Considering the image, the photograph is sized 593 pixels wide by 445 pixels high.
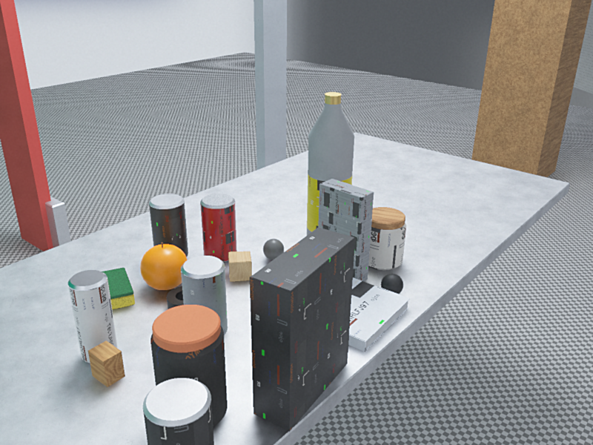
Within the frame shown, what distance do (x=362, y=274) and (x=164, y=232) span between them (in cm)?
37.6

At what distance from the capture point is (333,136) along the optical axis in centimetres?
107.6

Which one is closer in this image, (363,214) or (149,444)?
(149,444)

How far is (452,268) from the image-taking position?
1128 millimetres

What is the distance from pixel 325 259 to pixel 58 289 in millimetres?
567

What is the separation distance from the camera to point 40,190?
2293 millimetres

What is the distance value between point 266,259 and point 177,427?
55.9 cm

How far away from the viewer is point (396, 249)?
1.10 metres

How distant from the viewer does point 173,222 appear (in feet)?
3.58

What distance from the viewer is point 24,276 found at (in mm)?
1082

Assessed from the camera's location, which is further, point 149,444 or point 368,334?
point 368,334

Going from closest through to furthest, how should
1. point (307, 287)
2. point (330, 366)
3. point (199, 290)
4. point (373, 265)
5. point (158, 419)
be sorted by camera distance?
point (158, 419), point (307, 287), point (330, 366), point (199, 290), point (373, 265)

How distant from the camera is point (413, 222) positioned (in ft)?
4.31

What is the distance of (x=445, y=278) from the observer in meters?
1.09

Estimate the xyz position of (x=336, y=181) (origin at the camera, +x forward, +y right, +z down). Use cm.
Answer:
(105.1, 7.3, -7.4)

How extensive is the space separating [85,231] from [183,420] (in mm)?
2165

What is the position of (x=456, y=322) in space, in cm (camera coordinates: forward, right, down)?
(201.5, 55.4, 34.4)
